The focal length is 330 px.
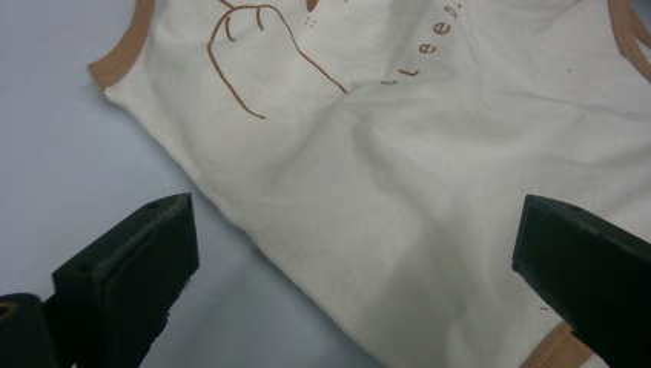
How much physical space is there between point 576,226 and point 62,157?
173 millimetres

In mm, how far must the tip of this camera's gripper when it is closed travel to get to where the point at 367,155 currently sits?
42

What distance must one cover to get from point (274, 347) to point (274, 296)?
0.055 ft

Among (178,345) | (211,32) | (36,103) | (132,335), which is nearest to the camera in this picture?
(132,335)

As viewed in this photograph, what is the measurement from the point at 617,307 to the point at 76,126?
0.614 ft

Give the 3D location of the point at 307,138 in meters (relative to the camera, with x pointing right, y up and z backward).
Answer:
(-0.008, 0.021, -0.154)

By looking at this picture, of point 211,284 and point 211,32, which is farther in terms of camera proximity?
point 211,32

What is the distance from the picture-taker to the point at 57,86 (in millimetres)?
149

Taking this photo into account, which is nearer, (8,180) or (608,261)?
(608,261)

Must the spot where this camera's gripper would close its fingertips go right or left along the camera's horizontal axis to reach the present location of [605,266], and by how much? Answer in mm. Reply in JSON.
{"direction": "right", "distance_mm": 44}

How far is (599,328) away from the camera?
6.5 cm

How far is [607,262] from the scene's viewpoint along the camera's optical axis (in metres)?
0.06

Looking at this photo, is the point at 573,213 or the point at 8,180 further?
the point at 8,180

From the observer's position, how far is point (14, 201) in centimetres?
12.2

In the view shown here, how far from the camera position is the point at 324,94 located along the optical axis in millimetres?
170

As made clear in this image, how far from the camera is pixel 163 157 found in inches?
5.68

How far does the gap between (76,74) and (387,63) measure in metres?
0.15

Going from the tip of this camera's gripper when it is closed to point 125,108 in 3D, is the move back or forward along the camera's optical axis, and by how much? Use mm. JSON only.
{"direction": "forward", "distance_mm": 35}

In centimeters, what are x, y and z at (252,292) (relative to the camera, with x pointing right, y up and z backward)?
(-2.7, -3.9, -12.1)

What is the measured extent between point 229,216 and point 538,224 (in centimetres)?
10.3

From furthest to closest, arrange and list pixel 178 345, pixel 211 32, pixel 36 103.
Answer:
pixel 211 32
pixel 36 103
pixel 178 345

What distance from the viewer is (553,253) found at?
0.07m

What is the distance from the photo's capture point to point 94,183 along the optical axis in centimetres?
13.2

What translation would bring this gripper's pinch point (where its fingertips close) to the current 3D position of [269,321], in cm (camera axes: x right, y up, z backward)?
(-2.9, -4.1, -0.4)

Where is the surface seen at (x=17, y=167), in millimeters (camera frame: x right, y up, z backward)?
(-119, 6, -128)

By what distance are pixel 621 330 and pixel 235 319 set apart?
0.341 ft

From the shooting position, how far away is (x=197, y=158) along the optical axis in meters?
0.14
